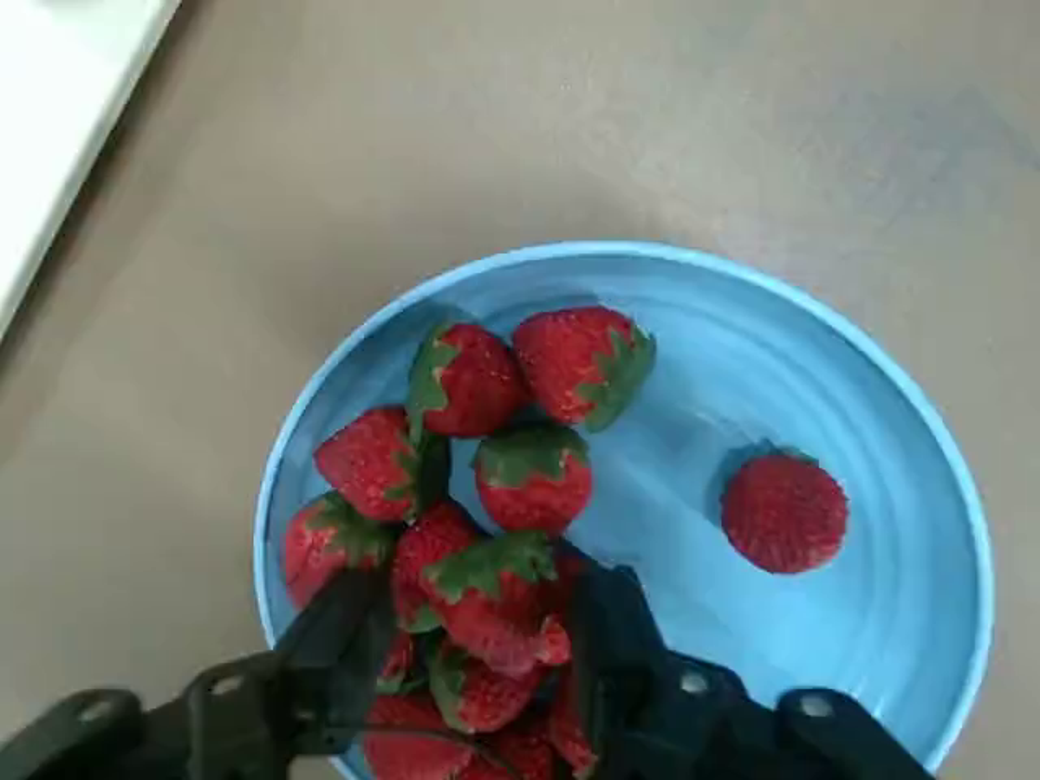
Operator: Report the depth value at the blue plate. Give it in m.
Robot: 0.173 m
